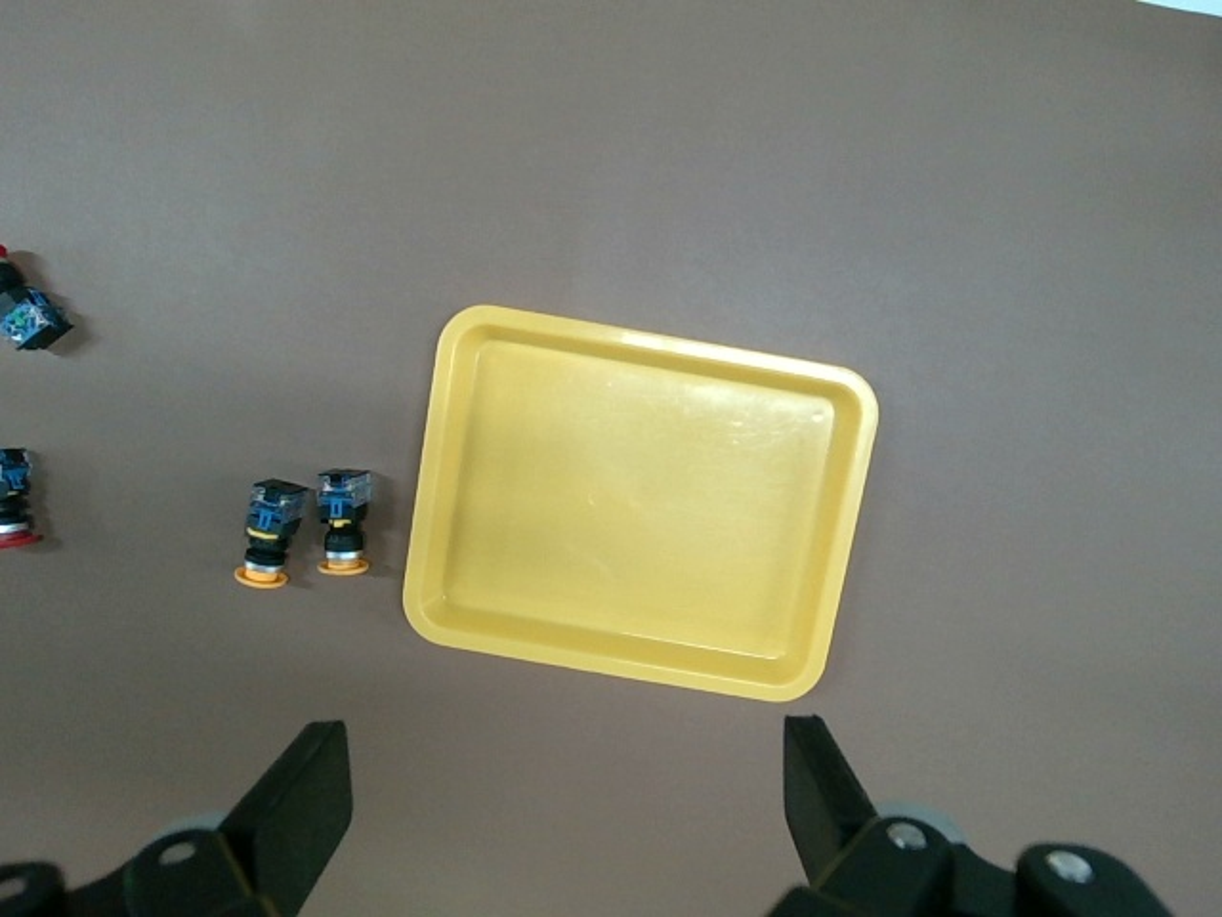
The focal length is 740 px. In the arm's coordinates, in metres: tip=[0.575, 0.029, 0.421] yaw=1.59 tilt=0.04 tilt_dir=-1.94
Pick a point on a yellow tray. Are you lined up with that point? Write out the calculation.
Yellow tray: at (638, 497)
Where the gripper would land: (618, 484)
Error right in the picture ≈ 0.016 m
Error up in the picture ≈ -0.011 m
Picture right, in the arm's axes = (cos(yaw), sin(yaw)) = (cos(1.59), sin(1.59)) = (-0.019, 1.000)
Picture up, in the arm's axes = (-sin(yaw), cos(yaw)) = (-1.000, -0.019)
Move = error right × picture right + error up × picture up = 0.016 × (-0.019, 1.000) + (-0.011) × (-1.000, -0.019) = (0.011, 0.016) m
Goal = tip + move = (0.575, 0.029) + (0.011, 0.016) = (0.586, 0.045) m
Distance to move = √(0.011² + 0.016²) = 0.019 m
Lined up (within 0.02 m)? 0.019 < 0.02, so yes
